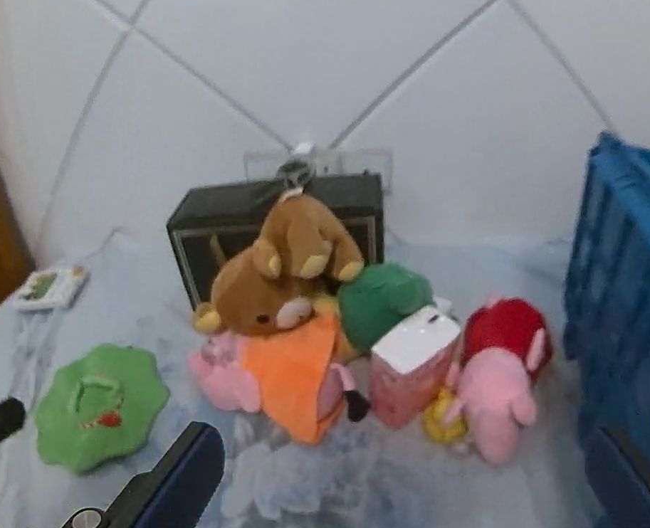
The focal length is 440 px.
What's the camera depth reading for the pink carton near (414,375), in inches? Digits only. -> 15.7
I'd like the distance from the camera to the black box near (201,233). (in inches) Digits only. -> 20.5
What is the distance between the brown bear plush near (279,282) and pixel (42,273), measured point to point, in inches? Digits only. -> 28.5
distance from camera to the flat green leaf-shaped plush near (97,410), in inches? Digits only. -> 20.3
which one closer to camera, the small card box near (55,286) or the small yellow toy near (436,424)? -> small yellow toy
